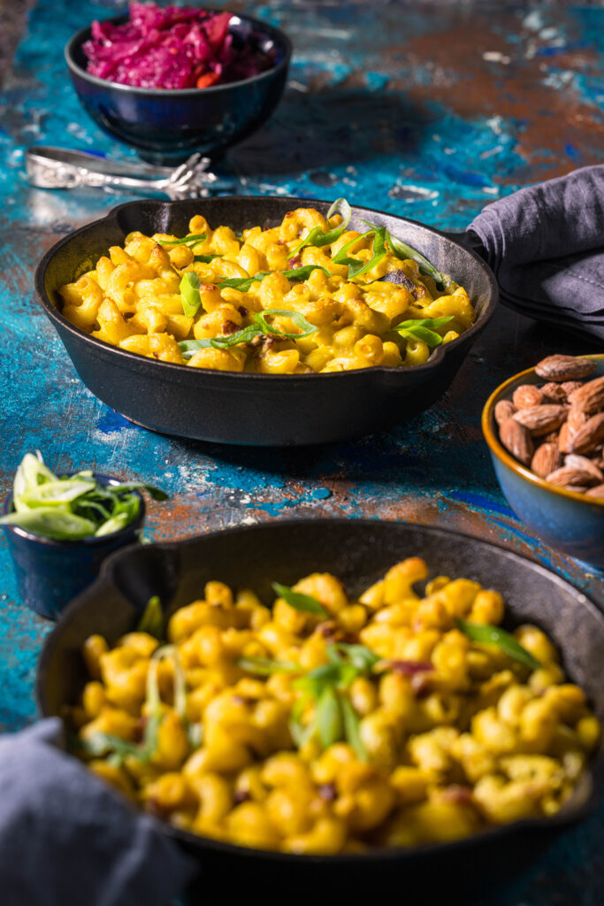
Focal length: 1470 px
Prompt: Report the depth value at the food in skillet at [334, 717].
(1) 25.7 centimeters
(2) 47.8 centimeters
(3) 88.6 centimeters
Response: 2

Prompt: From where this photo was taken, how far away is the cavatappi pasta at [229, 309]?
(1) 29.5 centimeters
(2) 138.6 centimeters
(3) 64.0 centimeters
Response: 3

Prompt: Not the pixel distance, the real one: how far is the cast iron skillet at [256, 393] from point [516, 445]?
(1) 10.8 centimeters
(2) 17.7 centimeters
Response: 1

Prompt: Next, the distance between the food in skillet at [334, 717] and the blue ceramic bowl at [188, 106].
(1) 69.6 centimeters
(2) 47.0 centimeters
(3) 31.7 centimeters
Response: 2

